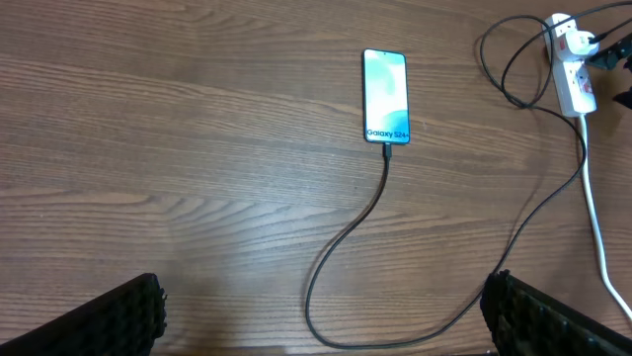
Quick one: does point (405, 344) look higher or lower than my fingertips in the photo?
Lower.
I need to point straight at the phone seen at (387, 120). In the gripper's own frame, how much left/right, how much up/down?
Right by 111 mm, down by 68 mm.
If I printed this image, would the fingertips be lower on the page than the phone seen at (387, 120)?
Yes.
